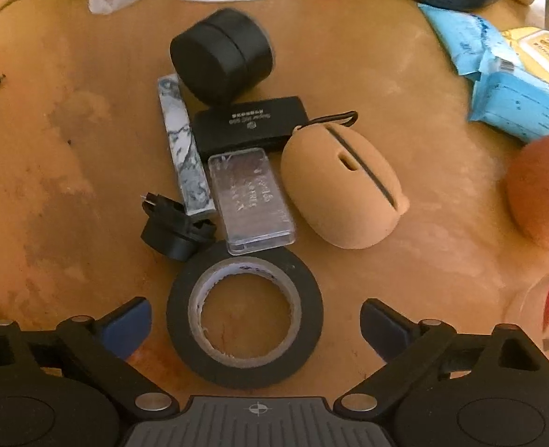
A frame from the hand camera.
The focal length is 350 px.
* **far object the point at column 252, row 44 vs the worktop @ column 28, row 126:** the worktop @ column 28, row 126
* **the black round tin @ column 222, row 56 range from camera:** 182mm
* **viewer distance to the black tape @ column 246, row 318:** 174mm
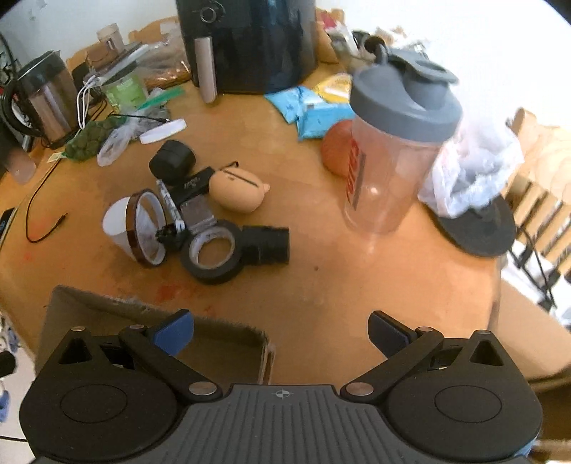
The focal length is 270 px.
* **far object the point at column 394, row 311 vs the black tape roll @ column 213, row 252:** the black tape roll @ column 213, row 252
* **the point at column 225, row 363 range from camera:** 234mm
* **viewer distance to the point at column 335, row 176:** 348mm
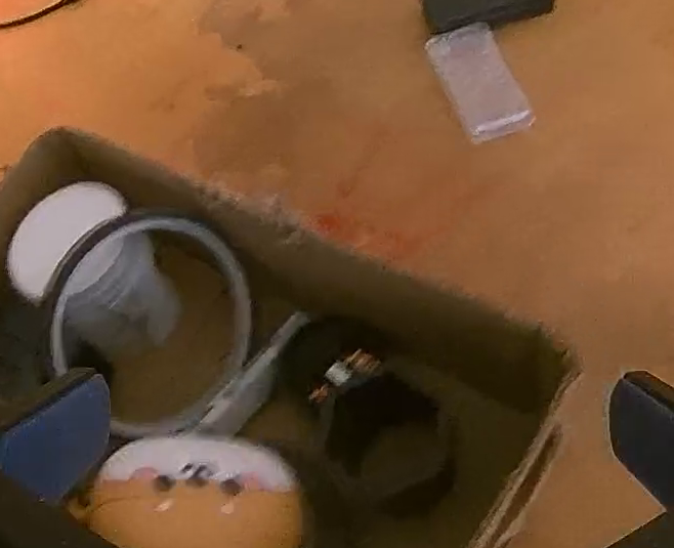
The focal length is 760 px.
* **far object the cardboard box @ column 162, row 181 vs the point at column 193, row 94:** the point at column 193, row 94
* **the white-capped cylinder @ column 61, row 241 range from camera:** 286mm
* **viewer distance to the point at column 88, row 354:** 298mm
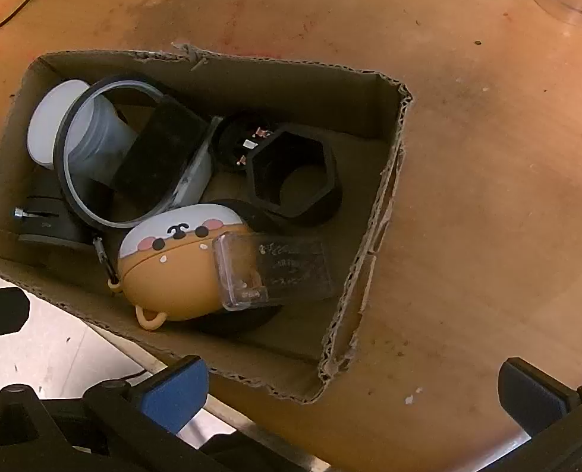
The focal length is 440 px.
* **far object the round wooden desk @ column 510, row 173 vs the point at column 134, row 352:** the point at column 134, row 352
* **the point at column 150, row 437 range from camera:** 70mm
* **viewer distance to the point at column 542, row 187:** 229mm
